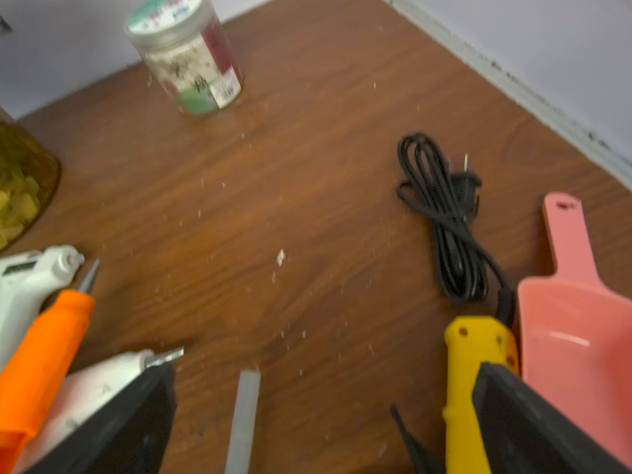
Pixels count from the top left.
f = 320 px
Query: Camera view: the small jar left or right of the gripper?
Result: Left.
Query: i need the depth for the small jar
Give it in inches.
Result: ~11.6 inches.
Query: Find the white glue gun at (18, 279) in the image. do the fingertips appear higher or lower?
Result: Lower.
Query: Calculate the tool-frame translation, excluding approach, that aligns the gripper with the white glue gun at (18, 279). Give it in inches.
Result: Left 9.5 inches, down 3.1 inches.
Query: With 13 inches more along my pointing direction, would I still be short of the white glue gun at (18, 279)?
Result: No.
